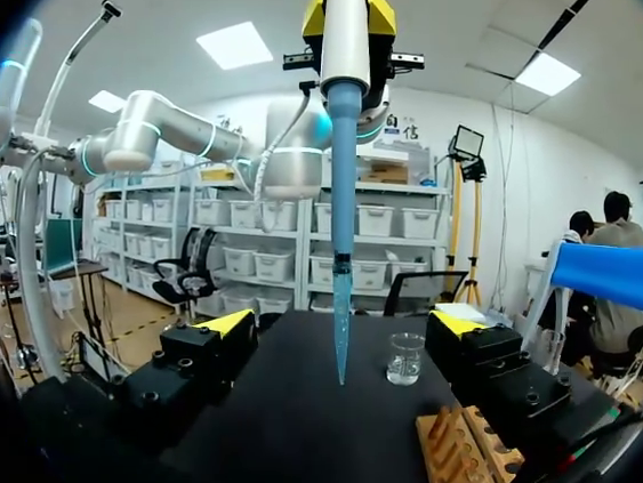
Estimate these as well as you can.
Operator: Please report the distance between the lens and pixel column 286, row 80. In feet, please.
Robot: 7.5 ft from the camera.
Operator: Would you say pixel column 507, row 246 sits under 20 ft away from the camera? (yes/no)
Robot: yes
Operator: Work out how far pixel column 187, row 250 is from the camera's viewpoint. In feet, please.
Robot: Around 6.5 ft.
Operator: What's the straight distance from pixel column 401, row 233 over to pixel column 484, row 282 in feet?
Robot: I'd say 4.0 ft.
Operator: From the camera's point of view, is pixel column 463, row 61 more than 2.2 ft away? (yes/no)
Robot: yes
